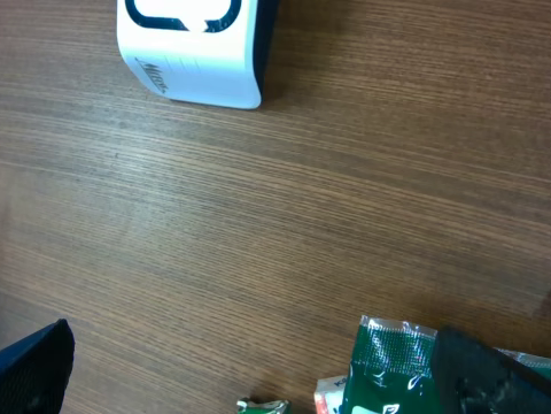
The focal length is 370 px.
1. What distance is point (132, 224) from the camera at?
10.8 in
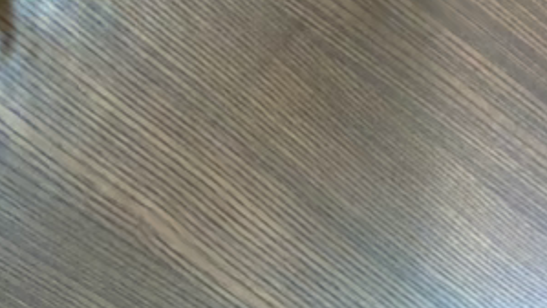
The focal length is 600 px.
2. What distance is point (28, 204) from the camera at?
8.4 in
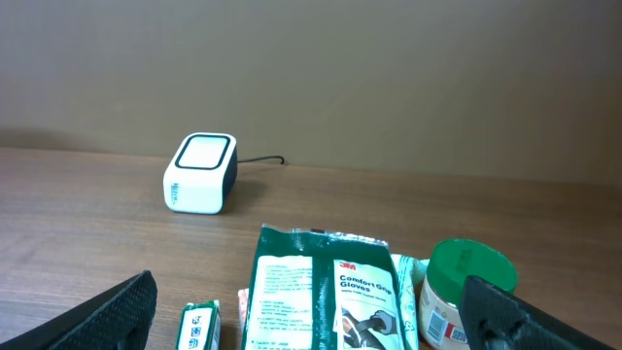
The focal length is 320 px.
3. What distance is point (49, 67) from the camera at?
24.1 in
